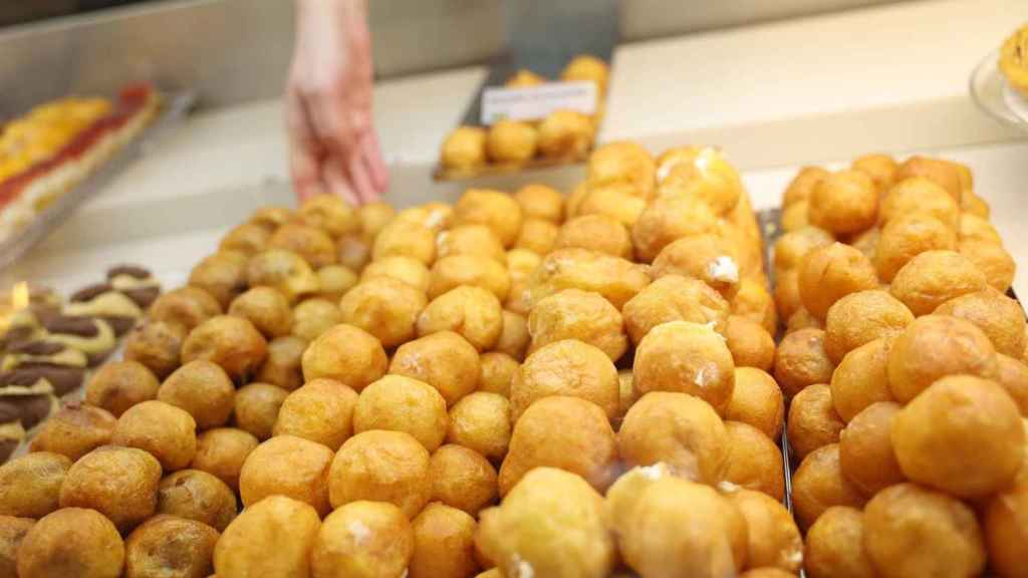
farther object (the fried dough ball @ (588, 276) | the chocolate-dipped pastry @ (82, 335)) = the chocolate-dipped pastry
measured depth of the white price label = 104.6 cm
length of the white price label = 8.9 cm
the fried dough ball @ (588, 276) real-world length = 6.2 cm
